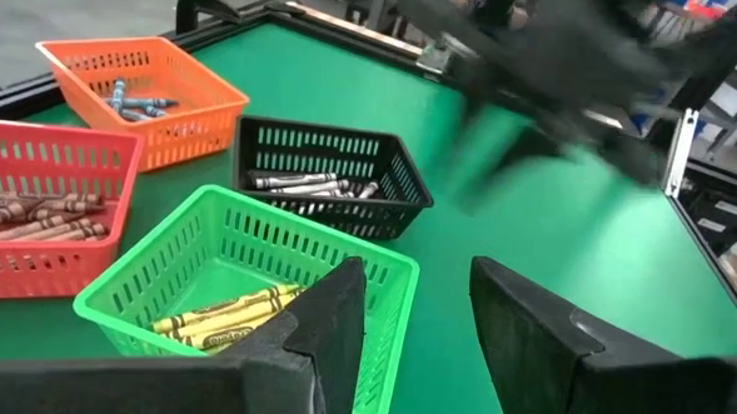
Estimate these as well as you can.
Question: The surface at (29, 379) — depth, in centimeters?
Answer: 3.7

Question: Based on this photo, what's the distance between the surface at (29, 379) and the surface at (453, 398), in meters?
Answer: 0.263

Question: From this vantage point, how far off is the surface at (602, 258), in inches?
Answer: 17.2

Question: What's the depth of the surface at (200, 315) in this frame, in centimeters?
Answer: 24.3

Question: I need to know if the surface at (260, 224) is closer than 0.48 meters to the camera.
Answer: yes

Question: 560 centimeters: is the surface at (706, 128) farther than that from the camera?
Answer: no

